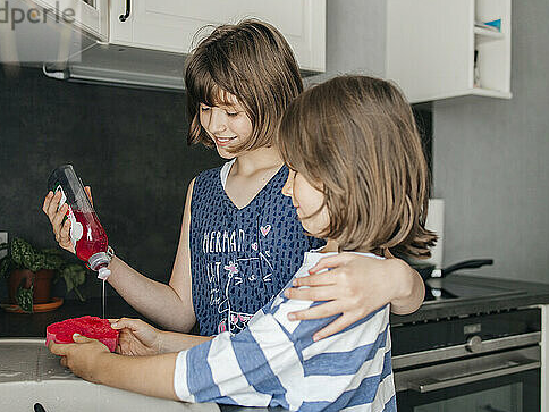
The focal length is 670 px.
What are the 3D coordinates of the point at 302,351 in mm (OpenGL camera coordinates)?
(29, -153, -705)

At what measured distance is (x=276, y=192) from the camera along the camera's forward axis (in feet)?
3.74

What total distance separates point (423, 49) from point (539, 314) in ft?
2.96

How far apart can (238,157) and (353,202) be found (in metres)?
0.48

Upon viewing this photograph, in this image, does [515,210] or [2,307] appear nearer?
[2,307]

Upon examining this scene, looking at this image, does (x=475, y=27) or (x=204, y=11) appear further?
(x=475, y=27)

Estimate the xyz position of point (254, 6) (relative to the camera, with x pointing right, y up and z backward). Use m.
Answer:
(-0.05, 0.50, -1.67)

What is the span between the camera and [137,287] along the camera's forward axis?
46.9 inches

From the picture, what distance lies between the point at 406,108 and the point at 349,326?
0.27 m

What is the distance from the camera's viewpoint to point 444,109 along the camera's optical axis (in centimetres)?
243

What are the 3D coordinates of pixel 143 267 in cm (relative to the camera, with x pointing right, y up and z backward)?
(-36, -17, -181)

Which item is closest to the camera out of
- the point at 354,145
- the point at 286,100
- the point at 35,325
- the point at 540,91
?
the point at 354,145

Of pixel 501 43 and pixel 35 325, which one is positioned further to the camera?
pixel 501 43

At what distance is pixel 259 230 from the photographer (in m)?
1.13

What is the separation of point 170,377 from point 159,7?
3.44 ft

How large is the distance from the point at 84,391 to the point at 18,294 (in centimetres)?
81

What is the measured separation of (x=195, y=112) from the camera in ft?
3.83

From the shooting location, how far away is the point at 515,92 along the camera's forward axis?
267cm

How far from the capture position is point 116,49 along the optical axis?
1.52 metres

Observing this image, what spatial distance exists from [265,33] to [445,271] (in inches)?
49.6

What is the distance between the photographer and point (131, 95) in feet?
5.86

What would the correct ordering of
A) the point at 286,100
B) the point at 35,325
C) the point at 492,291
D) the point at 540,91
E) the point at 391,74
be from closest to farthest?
the point at 286,100
the point at 35,325
the point at 492,291
the point at 391,74
the point at 540,91

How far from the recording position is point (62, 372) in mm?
833
